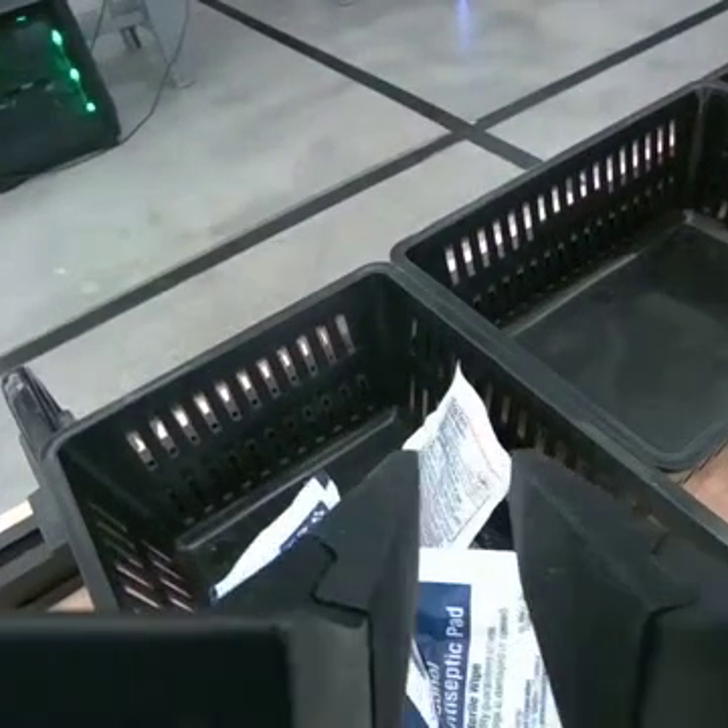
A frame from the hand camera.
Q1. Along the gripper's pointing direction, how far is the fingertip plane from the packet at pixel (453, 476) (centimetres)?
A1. 4.3 centimetres

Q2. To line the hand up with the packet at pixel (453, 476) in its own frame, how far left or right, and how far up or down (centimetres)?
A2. right by 0.1 centimetres, down by 2.3 centimetres

